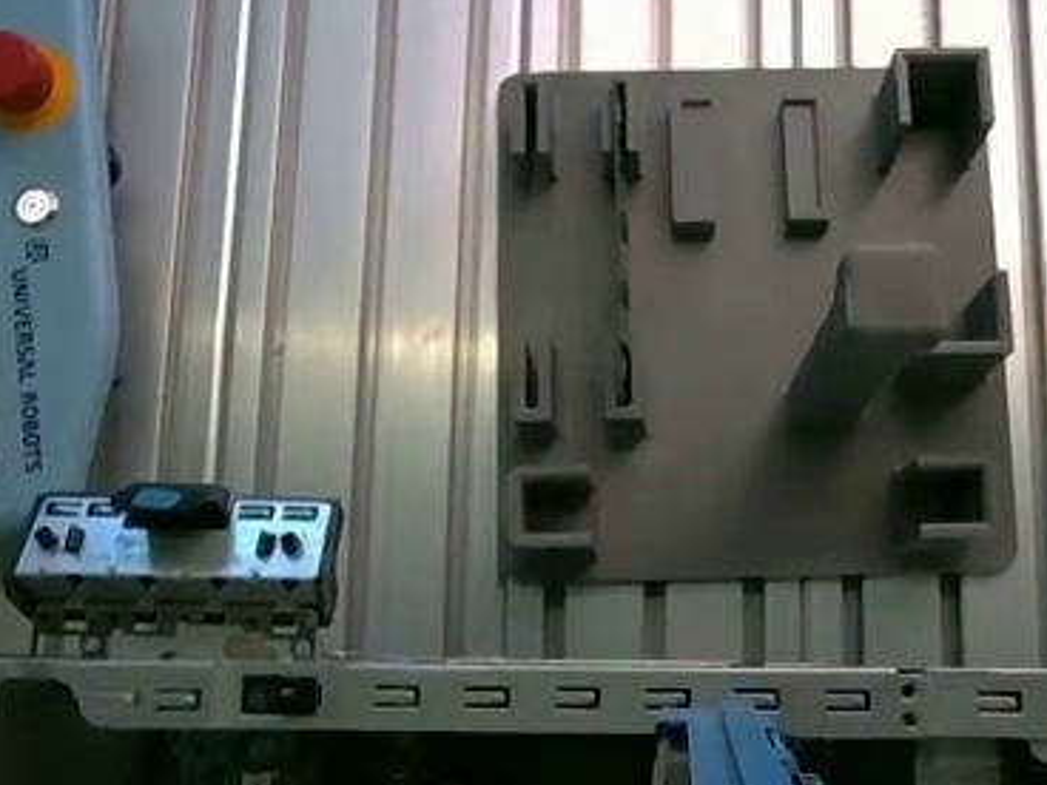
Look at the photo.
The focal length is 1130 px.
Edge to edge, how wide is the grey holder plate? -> 200 millimeters.
